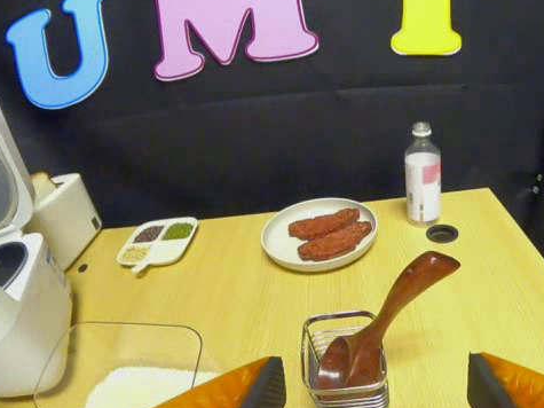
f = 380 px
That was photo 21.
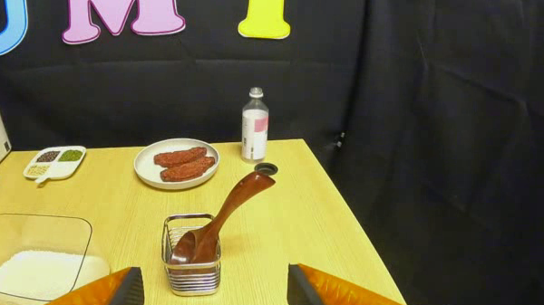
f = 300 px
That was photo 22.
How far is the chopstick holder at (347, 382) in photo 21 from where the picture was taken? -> 0.279 meters or so.
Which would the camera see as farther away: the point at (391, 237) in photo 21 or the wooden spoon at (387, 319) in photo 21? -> My answer is the point at (391, 237) in photo 21.
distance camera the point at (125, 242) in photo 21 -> It's about 0.789 meters away.
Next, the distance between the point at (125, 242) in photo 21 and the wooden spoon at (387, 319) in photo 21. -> Close to 0.664 meters.
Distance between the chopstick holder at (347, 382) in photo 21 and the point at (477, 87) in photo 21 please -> Best guess: 0.736 meters.
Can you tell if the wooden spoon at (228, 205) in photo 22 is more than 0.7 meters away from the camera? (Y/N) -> N
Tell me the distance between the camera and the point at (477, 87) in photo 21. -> 0.687 meters.
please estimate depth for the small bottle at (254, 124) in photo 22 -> 0.647 meters.
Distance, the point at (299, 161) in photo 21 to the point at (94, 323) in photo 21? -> I get 0.573 meters.
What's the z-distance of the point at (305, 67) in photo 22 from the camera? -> Depth: 0.878 meters.
